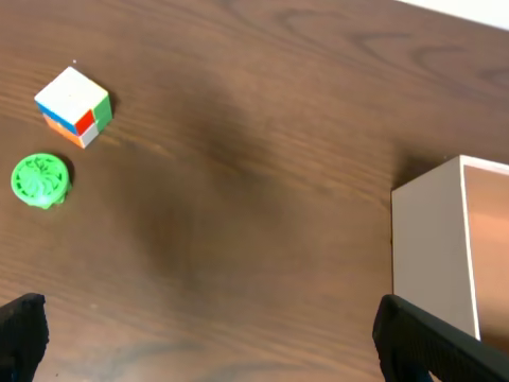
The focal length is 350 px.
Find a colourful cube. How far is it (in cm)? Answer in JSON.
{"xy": [72, 101], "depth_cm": 33.3}
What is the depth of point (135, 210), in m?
0.358
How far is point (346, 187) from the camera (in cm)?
40.1
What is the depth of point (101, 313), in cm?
32.0
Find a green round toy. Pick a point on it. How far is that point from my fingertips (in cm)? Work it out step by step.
Where the fingertips would meet: pixel (202, 313), depth: about 9.5 cm
Green round toy: pixel (39, 179), depth: about 33.0 cm
Forward = object depth - fingertip depth = 33.0 - 9.5 = 23.5 cm
Right of the fingertips: about -15.9 cm
Down from the fingertips: about -4.5 cm
Total distance = sqrt(forward^2 + right^2 + down^2) = sqrt(23.5^2 + (-15.9)^2 + (-4.5)^2) = 28.7 cm
